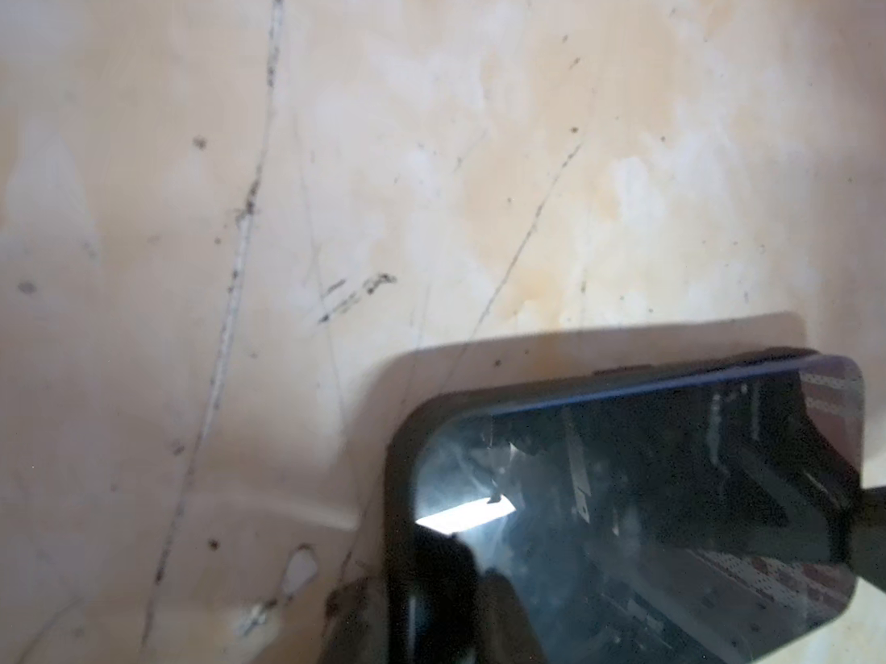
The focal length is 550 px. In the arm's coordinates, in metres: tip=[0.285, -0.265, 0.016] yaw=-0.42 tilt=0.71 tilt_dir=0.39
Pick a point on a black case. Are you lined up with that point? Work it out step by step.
Black case: at (401, 460)
Spot straight below the gripper: (426, 616)
Gap right in the picture ≈ -0.004 m
Gap up in the picture ≈ 0.026 m
Picture right, in the arm's axes = (cos(yaw), sin(yaw)) = (cos(-0.42), sin(-0.42)) = (0.913, -0.408)
Picture up, in the arm's axes = (-sin(yaw), cos(yaw)) = (0.408, 0.913)
Move = gap right × picture right + gap up × picture up = -0.004 × (0.913, -0.408) + 0.026 × (0.408, 0.913) = (0.007, 0.025) m
Target = tip + move = (0.285, -0.265) + (0.007, 0.025) = (0.292, -0.240) m
Length of the move = √(0.007² + 0.025²) = 0.026 m
Lined up (within 0.02 m)? 0.026 ≥ 0.02, so no
